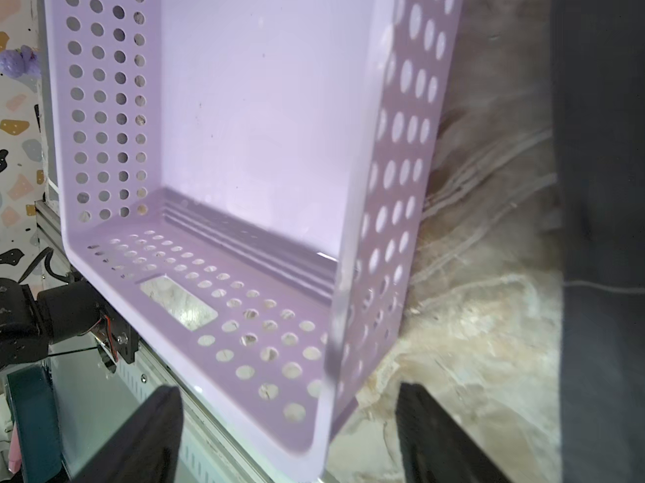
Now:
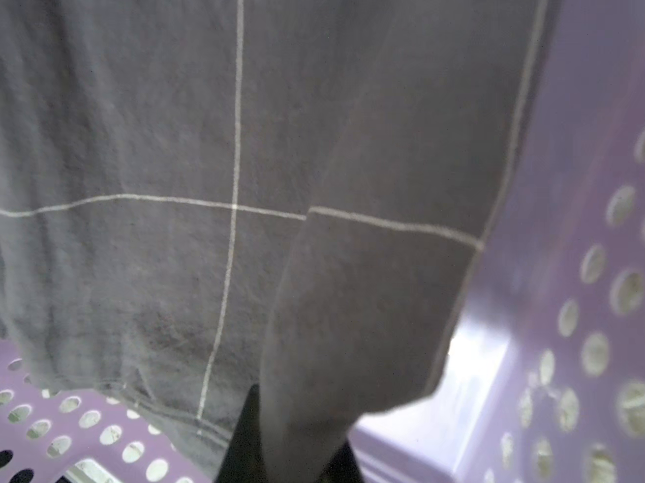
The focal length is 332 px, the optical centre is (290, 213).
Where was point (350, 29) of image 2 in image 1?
out of view
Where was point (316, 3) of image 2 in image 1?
out of view
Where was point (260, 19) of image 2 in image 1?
out of view
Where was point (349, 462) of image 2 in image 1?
on the gripper
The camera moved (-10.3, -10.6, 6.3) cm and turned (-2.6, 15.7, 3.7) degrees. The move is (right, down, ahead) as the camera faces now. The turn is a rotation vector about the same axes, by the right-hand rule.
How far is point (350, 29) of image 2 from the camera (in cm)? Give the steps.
Same point in image 1: out of view, so can't triangulate
Depth ≈ 7.9 cm
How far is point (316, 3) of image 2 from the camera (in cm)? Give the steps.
Same point in image 1: out of view, so can't triangulate
Depth ≈ 7.9 cm
